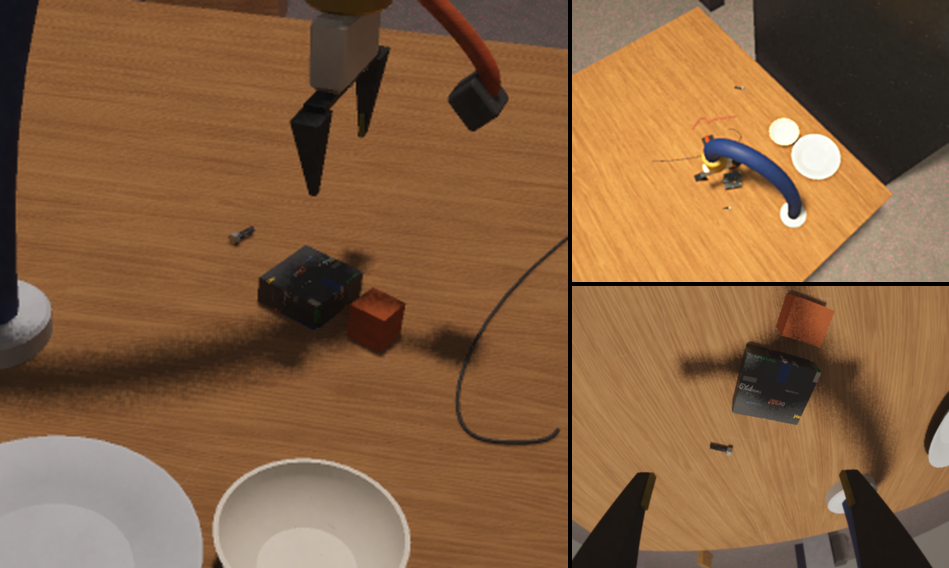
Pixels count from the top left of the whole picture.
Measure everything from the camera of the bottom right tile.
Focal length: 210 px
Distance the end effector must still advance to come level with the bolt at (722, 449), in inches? 4.0 inches
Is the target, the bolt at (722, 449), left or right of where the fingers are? Left
